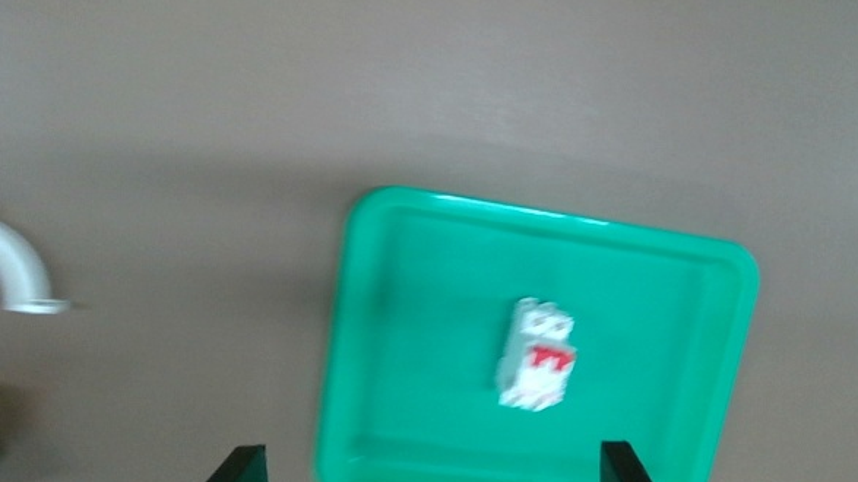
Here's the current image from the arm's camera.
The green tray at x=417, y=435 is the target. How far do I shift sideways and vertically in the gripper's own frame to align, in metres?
Left by 0.032 m, down by 0.136 m
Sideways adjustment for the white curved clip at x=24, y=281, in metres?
Left by 0.313 m
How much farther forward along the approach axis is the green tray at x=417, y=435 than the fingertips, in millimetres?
303 mm
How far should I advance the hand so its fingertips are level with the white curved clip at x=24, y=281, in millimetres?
251 mm
